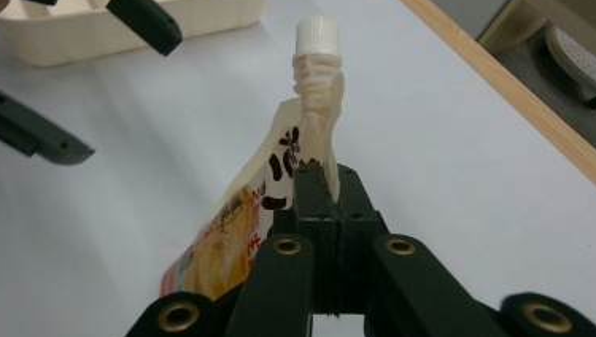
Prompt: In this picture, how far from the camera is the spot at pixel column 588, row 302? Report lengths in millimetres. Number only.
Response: 263

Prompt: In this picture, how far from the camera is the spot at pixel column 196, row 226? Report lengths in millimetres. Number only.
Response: 224

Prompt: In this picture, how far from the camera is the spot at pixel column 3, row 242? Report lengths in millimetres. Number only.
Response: 192

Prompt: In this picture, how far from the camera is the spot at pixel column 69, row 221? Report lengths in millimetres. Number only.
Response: 206

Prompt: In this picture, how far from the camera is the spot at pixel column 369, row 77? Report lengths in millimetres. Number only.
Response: 343

